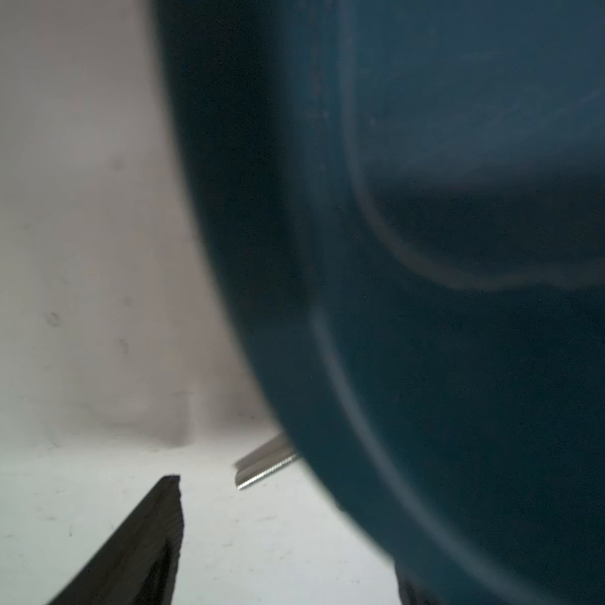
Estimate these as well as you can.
the screw at pixel x=263, y=469 distance from fingertips - 2 cm
